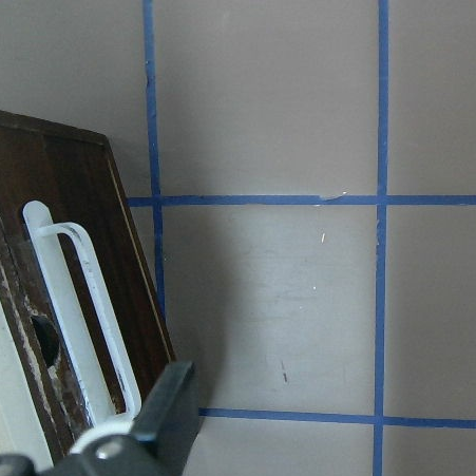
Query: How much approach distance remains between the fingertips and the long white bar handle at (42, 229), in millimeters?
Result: ~209 mm
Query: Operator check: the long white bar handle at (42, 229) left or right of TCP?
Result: left
